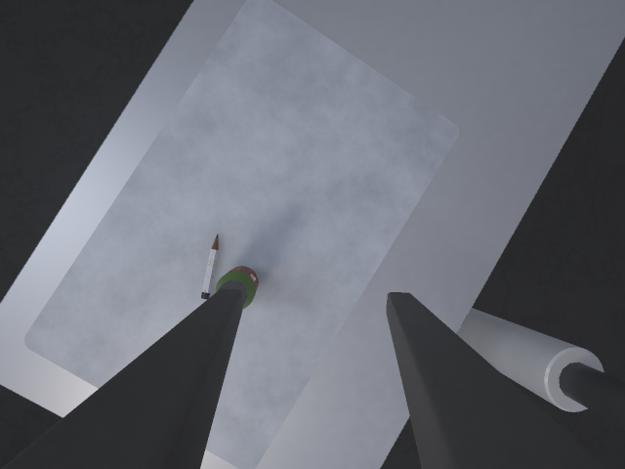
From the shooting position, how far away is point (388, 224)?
54.6 cm

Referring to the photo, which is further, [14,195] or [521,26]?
[14,195]

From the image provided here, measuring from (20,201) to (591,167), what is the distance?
5.944ft

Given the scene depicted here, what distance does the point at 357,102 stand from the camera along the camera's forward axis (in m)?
0.543

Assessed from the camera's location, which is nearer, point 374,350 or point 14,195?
point 374,350

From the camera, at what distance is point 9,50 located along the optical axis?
1.169 metres

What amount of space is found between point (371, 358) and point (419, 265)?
0.144m

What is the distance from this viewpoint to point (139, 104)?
518 millimetres

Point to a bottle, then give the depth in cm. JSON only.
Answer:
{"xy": [240, 282], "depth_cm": 41.3}

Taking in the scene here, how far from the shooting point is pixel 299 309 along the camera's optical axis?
0.534 meters

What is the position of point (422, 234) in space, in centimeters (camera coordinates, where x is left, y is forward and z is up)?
(-15.3, 55.1, 0.1)

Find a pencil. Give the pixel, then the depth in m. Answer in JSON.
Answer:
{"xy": [210, 270], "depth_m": 0.514}

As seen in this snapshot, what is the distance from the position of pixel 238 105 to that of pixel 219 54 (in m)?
0.071

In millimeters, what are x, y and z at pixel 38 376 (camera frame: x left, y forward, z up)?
(348, 504, -181)

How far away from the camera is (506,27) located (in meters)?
0.565

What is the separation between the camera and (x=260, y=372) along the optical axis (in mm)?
528

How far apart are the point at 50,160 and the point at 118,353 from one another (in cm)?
92.8

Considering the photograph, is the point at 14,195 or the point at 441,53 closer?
the point at 441,53

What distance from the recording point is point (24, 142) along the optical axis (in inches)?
46.14
